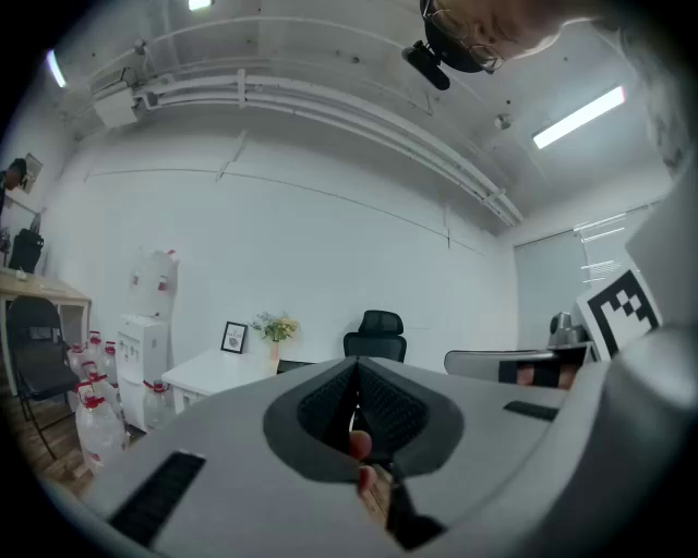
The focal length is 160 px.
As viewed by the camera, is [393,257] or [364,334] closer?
[364,334]

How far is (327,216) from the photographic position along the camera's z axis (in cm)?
137.0

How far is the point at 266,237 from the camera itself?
3.866 feet

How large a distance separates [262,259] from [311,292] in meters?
0.45

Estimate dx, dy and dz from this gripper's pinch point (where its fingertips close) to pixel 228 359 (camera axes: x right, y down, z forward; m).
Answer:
(-0.765, 0.451, 0.705)

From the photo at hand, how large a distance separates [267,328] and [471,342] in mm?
2258

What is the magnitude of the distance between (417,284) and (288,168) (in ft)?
5.50

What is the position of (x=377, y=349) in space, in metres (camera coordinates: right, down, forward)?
(0.210, 0.568, 1.228)

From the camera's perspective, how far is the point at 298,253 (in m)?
1.24

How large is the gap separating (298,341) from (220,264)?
0.82 meters

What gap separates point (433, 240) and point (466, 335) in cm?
122.8

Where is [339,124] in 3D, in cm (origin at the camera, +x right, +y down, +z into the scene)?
(-10.7, -142.6, 120.1)

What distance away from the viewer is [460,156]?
132.0cm

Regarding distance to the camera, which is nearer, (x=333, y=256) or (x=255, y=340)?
(x=255, y=340)

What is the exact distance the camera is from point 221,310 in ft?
3.26

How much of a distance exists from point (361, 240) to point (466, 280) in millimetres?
1483

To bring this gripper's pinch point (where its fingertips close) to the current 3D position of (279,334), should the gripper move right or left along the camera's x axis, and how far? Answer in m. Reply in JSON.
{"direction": "left", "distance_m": 0.462}

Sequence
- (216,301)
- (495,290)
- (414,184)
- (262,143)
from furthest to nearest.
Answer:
(495,290)
(414,184)
(262,143)
(216,301)

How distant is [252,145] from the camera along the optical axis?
4.035 feet

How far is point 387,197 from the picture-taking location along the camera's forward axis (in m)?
1.62

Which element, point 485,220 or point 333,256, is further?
point 485,220

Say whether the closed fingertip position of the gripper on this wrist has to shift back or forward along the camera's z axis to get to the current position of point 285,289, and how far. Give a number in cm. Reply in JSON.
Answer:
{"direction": "forward", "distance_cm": 106.0}

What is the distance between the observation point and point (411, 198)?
1746 millimetres

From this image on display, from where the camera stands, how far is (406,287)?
4.976 feet

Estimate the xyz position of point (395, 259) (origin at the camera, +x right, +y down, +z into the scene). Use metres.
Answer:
(0.418, -0.168, 1.525)

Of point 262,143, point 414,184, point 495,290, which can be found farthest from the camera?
point 495,290

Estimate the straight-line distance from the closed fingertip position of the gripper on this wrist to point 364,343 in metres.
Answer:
1.21
